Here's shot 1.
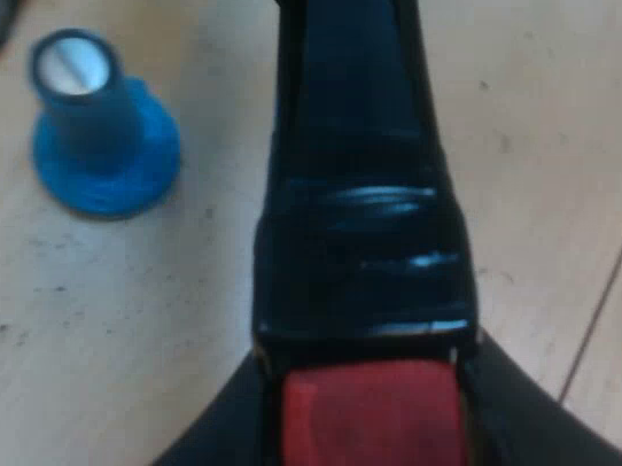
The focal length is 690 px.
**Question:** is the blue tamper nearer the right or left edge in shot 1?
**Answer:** left

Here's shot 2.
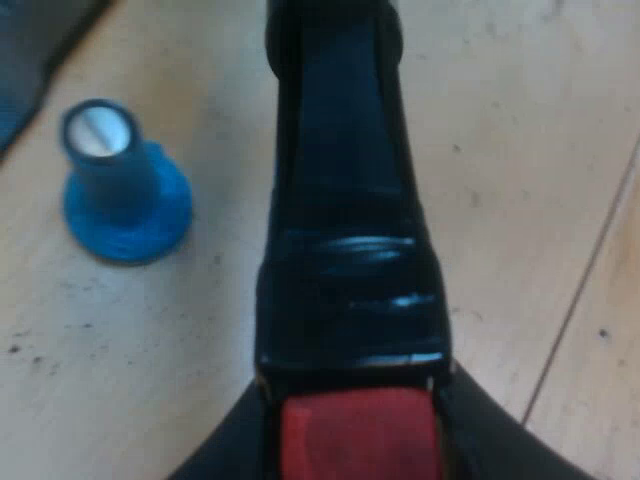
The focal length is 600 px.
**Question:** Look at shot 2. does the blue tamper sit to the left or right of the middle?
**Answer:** left

